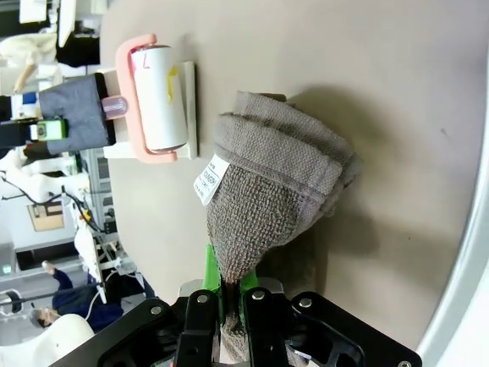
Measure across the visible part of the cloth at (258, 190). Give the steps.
Physical span ~ 7.0 cm
Endpoints: (216, 258), (307, 116)
Apparent span = sqrt((307 - 216)**2 + (258 - 116)**2) = 169 px
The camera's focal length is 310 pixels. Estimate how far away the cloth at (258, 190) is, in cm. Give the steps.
Depth = focal length * physical span / apparent span = 310 * 7.0 / 169 = 12.8 cm
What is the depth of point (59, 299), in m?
2.059
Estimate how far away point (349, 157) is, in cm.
12.9
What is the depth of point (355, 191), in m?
0.180
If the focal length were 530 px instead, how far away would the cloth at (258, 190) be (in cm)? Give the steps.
Depth = focal length * physical span / apparent span = 530 * 7.0 / 169 = 22.0 cm
